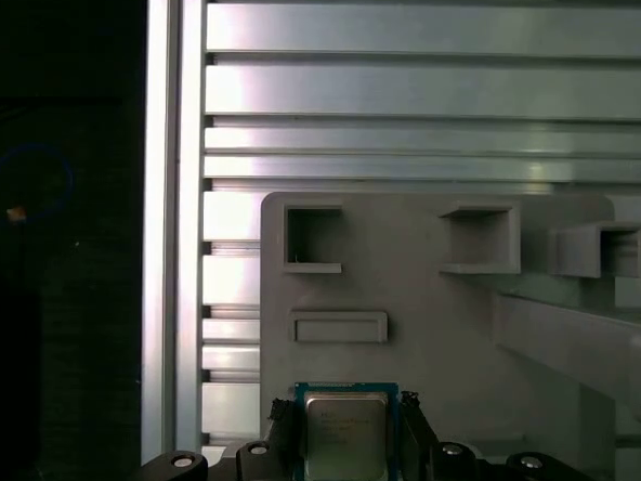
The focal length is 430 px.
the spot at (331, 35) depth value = 11 inches.
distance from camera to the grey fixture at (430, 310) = 10 inches.
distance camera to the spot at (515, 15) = 11 inches.
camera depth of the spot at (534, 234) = 10 inches.
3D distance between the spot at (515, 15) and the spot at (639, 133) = 4 inches.
